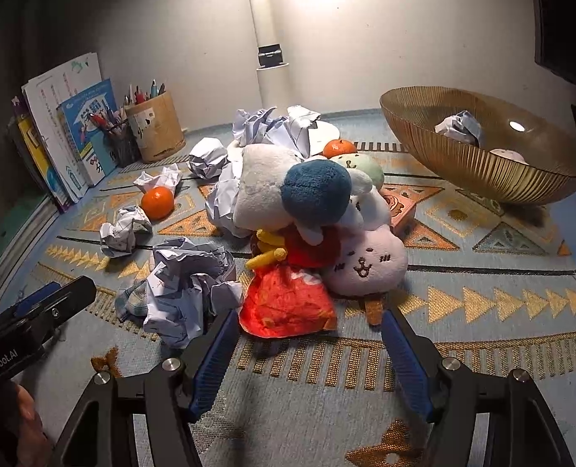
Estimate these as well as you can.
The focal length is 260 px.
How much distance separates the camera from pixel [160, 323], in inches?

5.1 inches

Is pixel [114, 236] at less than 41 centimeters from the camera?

yep

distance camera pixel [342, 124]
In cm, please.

37.5 centimeters

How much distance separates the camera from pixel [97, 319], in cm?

17.8 centimeters

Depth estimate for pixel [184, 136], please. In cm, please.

48.1 centimeters

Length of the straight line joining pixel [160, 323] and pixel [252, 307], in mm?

56 millimeters

